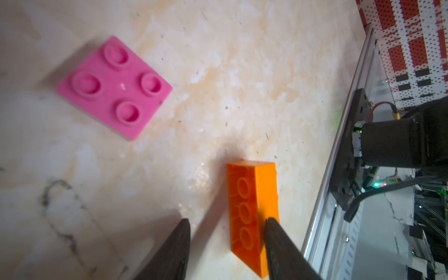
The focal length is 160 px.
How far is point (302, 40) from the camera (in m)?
0.20
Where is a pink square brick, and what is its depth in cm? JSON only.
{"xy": [112, 85], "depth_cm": 6.7}
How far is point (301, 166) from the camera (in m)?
0.18
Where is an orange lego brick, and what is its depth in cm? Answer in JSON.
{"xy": [251, 176], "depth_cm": 9.8}
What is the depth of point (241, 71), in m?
0.14
